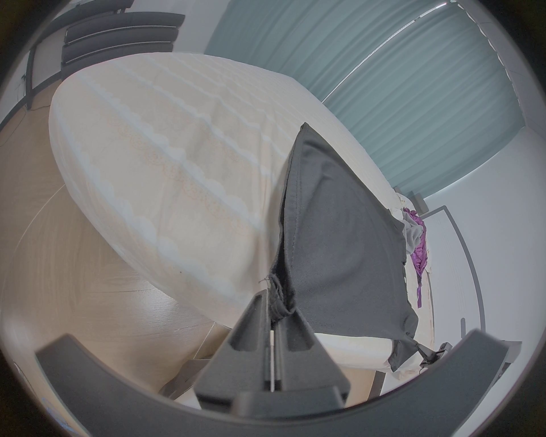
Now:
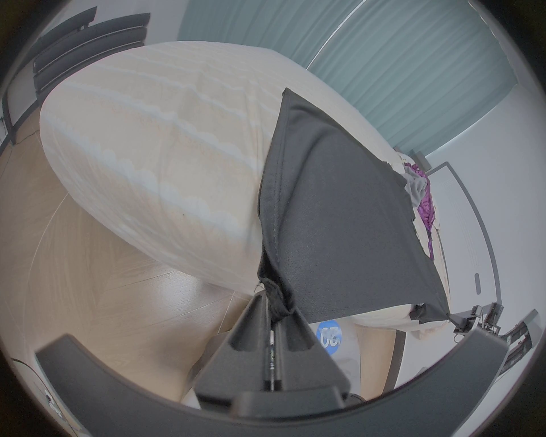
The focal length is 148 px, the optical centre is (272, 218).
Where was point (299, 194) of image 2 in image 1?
[298, 259]
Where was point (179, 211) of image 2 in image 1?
[176, 268]
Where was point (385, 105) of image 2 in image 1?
[391, 147]
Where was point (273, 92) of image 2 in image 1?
[288, 131]
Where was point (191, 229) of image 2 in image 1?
[186, 285]
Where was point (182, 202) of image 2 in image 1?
[180, 261]
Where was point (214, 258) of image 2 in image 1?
[206, 310]
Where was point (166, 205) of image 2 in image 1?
[163, 259]
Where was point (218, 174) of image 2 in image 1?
[220, 235]
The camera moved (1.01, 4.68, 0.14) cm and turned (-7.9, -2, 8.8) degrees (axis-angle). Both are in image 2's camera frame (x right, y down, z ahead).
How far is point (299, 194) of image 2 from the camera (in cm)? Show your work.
In image 1: (298, 259)
Lens distortion: small
Without the rotation = (298, 259) rotated by (7.9, 2, -8.8) degrees = (307, 233)
Disparity in y = 233 - 194 = 39 px
Pixels from centre = 233 - 218 = 15 px
Depth = (focal length * move down - pixels from centre * move ahead) / disparity = (148 * 4.68 - 15 * 0.14) / 39 = (692.64 - 2.1) / 39 = 690.54 / 39 = 17.7 cm
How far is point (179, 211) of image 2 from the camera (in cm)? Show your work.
In image 1: (176, 268)
Lens distortion: too large to triangulate
Depth by eye ~ 12.1 cm
